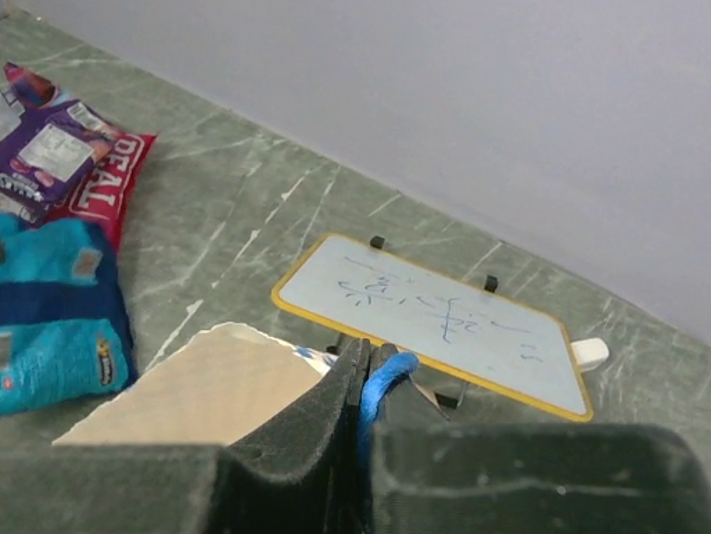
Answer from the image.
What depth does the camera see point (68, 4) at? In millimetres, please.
Roughly 795 mm.

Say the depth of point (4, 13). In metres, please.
I'd say 0.851 m.

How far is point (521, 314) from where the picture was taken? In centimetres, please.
61.1 cm.

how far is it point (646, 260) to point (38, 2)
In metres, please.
It's about 0.907 m.

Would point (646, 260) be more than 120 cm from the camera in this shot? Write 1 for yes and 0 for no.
0

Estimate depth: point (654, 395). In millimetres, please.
620 mm.

